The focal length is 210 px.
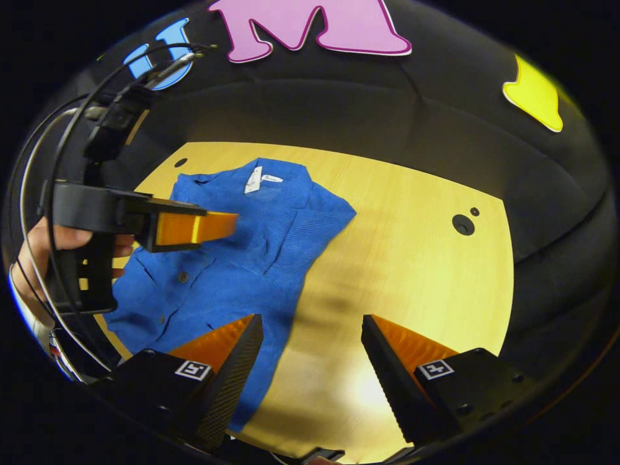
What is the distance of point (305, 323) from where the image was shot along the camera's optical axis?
0.28 meters

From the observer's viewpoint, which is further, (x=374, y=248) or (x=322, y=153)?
(x=322, y=153)

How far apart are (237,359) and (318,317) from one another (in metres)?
0.23

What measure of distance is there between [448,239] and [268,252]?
1.120 ft

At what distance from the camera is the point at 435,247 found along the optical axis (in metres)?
0.33

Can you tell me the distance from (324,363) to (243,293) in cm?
17.8

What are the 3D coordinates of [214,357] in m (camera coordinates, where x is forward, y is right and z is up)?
(0.078, -0.047, -0.071)

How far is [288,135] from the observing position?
0.51 m

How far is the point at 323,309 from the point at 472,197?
455 mm

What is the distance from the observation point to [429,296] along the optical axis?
11.16 inches

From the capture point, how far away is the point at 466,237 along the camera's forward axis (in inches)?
13.09

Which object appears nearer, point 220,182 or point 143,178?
point 220,182

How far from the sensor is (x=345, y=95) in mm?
321

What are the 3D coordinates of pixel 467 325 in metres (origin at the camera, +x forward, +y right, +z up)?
(0.240, 0.269, -0.174)

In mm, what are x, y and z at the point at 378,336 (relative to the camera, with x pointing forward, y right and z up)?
(106, 42, -71)

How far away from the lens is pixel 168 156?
768 mm

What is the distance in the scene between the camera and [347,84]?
0.952ft

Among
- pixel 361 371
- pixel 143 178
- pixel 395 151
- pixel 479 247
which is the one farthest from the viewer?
pixel 143 178

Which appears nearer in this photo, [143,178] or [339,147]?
[339,147]

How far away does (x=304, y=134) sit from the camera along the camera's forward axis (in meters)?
0.48

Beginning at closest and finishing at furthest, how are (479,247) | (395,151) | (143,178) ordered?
(479,247), (395,151), (143,178)

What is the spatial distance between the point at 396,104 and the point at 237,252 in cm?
43.8

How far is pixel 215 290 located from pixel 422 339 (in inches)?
12.43
